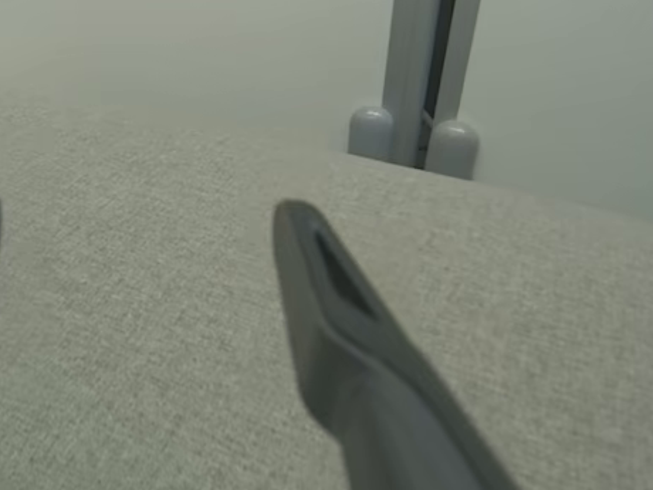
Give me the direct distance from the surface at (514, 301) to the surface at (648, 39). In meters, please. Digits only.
0.34
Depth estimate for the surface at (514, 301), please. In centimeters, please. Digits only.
29
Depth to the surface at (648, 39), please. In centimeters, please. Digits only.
55
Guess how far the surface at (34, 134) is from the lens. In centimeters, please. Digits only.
38
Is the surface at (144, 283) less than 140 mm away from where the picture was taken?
No
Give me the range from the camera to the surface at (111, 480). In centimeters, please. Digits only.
21
